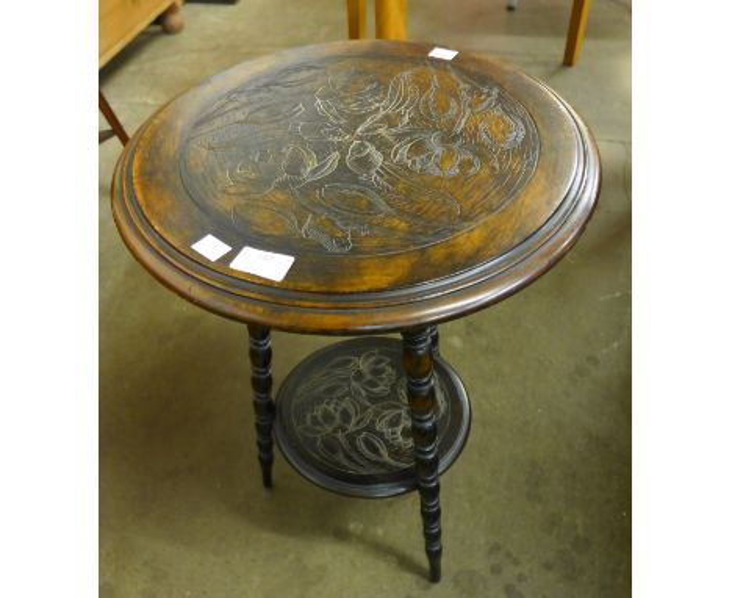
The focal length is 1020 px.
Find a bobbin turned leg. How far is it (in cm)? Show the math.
Location: (424, 437)
Endpoints: (415, 331), (434, 581)
Size in pixels = √((434 − 415)² + (581 − 331)²) = 251 px
Physical size ≈ 28.8 cm
Distance = focal length × physical size / size in pixels = 1020 × 28.8 / 251 = 117.0 cm
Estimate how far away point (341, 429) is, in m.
1.419
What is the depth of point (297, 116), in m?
1.256
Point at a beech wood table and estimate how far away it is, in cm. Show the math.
Location: (357, 238)
Endpoints: (348, 492), (366, 41)
Size in pixels = √((366 − 348)² + (492 − 41)²) = 451 px
Physical size ≈ 51.2 cm
Distance = focal length × physical size / size in pixels = 1020 × 51.2 / 451 = 115.8 cm
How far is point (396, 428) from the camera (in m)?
1.419
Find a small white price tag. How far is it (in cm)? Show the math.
Location: (263, 263)
Endpoints: (233, 259), (291, 265)
Size in pixels = √((291 − 233)² + (265 − 259)²) = 58 px
Physical size ≈ 6.0 cm
Distance = focal length × physical size / size in pixels = 1020 × 6.0 / 58 = 105.5 cm
